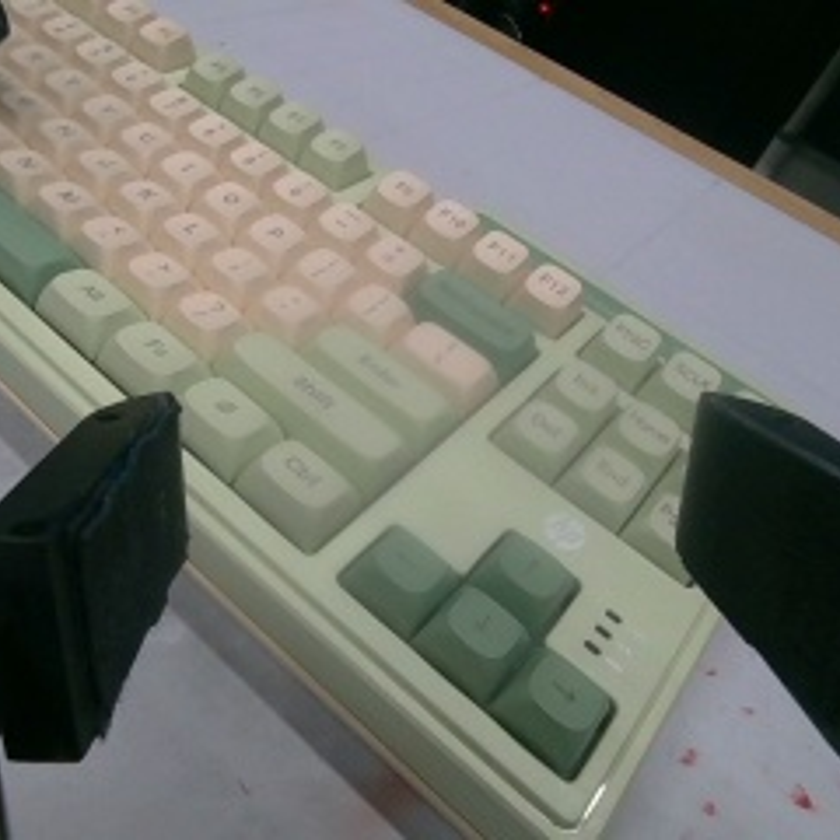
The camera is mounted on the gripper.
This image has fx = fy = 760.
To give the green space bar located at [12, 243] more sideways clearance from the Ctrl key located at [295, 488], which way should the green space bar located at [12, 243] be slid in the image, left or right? Left.
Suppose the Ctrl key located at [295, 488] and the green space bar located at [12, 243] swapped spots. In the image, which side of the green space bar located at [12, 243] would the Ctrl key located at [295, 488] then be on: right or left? Left.
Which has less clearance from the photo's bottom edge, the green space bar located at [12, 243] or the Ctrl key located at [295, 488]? The Ctrl key.
